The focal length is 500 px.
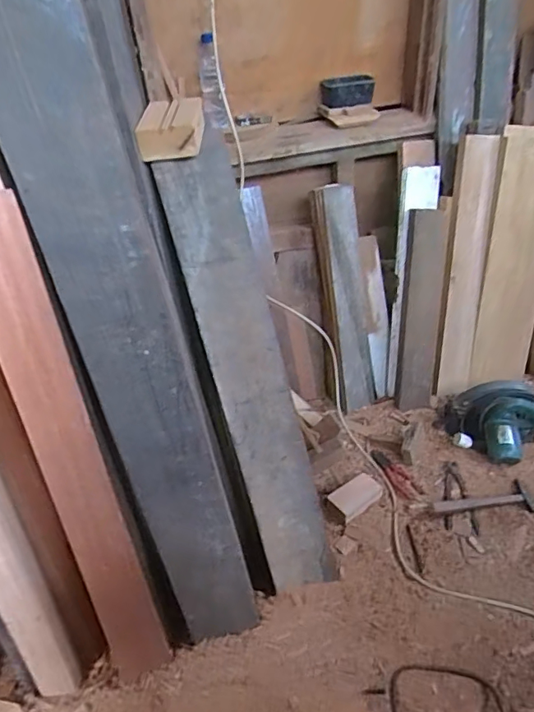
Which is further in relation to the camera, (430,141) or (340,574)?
(430,141)

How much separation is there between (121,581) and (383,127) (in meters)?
1.365

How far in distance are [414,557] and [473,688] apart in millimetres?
271

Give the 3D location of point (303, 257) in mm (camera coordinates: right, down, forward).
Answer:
(114, -307, 1571)

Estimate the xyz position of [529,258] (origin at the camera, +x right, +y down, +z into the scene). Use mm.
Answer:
(861, -319, 1646)

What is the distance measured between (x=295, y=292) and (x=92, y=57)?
1048 millimetres

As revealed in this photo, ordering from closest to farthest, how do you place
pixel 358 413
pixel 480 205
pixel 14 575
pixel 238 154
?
pixel 14 575 < pixel 238 154 < pixel 480 205 < pixel 358 413

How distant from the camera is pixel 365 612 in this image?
43.82 inches

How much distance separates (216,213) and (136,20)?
0.457 m

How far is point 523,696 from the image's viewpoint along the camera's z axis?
3.228 ft

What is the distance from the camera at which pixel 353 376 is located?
1642 millimetres

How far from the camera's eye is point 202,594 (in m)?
1.008

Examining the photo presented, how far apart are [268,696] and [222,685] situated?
0.318 ft

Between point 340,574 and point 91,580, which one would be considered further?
point 340,574

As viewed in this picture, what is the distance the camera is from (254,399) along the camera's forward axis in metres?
1.056

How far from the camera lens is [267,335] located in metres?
1.040

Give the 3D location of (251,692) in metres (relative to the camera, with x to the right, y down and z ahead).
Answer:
(-0.031, 0.689, 1.028)

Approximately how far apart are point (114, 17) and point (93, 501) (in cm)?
82.0

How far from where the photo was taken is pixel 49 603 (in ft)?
3.341

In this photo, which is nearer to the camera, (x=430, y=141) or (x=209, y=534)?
(x=209, y=534)

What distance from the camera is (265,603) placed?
1.125 metres

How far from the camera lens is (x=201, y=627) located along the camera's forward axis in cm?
105.4

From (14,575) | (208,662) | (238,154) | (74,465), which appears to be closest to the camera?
(74,465)
